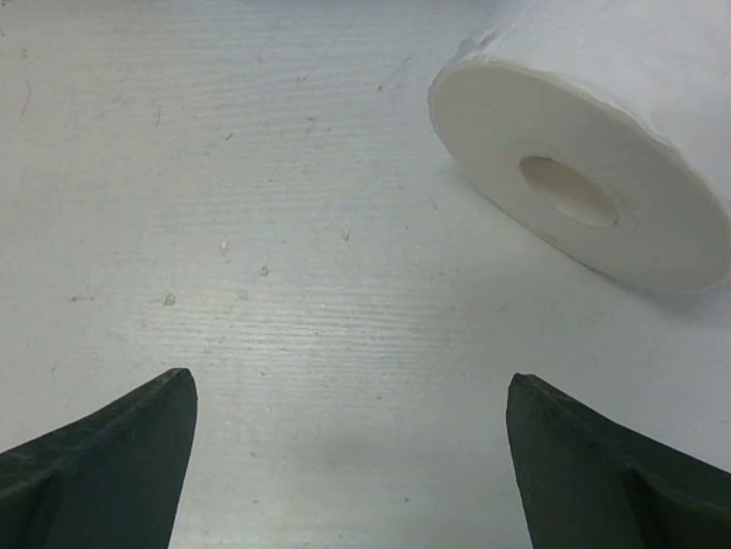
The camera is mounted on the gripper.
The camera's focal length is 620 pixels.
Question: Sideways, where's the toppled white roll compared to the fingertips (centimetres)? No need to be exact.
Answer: 7 cm right

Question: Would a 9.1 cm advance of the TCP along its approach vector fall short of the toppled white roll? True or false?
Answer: false

